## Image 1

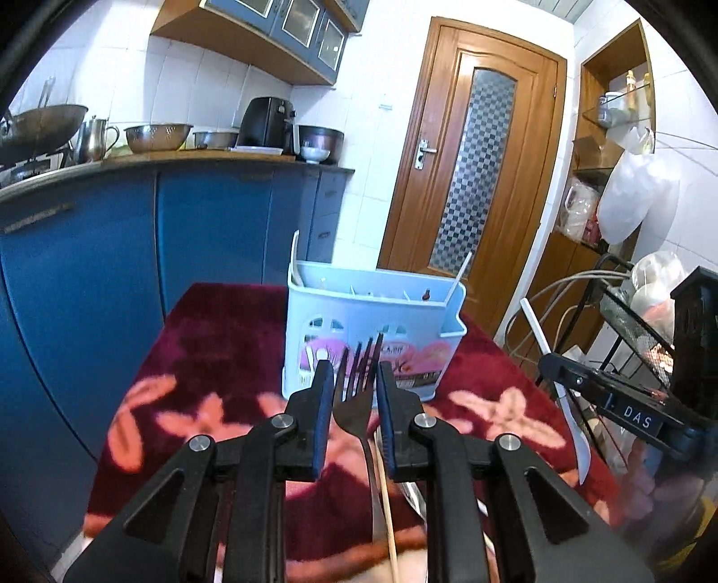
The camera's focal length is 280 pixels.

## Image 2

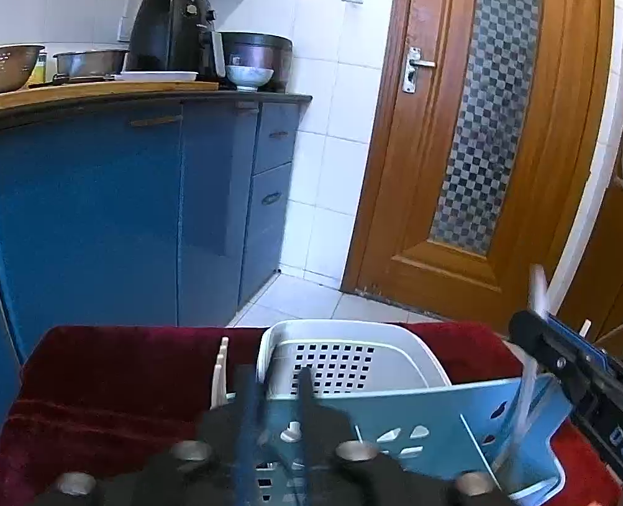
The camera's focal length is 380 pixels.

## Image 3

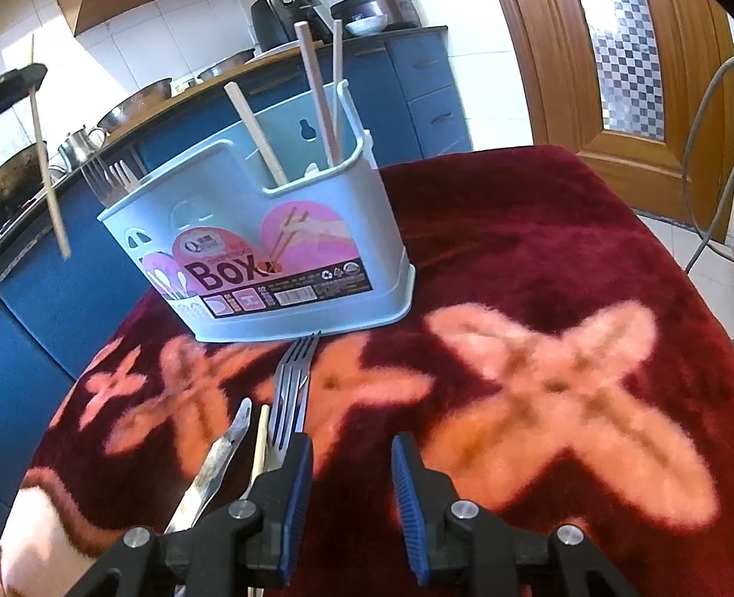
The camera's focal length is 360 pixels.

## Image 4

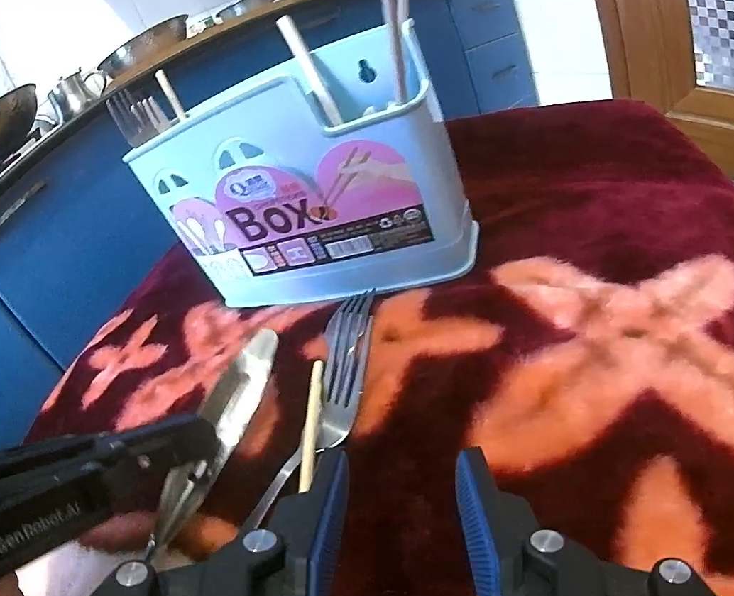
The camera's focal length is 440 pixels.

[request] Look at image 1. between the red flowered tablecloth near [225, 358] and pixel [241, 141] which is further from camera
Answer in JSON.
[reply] {"result": "pixel [241, 141]"}
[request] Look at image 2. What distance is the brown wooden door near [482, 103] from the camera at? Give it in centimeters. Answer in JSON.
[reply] {"result_cm": 125.1}
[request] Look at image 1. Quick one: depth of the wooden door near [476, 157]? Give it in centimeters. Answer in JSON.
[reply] {"result_cm": 130.1}
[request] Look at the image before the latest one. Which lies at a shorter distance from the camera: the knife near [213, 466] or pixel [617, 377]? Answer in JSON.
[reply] {"result": "pixel [617, 377]"}
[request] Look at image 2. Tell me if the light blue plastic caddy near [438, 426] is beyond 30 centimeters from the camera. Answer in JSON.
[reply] {"result": false}
